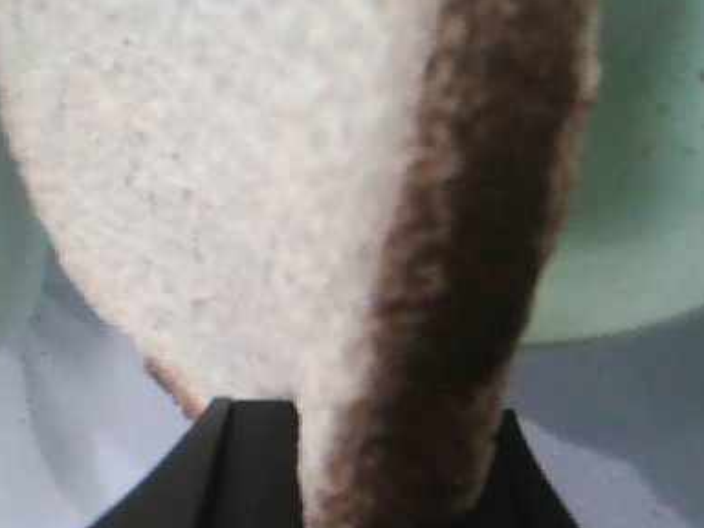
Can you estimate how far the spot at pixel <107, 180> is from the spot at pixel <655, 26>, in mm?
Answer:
It comes to 86 millimetres.
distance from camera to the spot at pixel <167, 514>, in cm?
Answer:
It's roughly 8 centimetres from the lens.
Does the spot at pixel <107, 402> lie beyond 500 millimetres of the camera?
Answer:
no
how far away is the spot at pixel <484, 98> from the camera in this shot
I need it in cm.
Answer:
The spot at pixel <484, 98> sits about 6 centimetres away.
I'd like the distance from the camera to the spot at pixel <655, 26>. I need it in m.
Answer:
Maybe 0.11 metres.
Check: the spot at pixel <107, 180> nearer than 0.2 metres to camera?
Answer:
yes
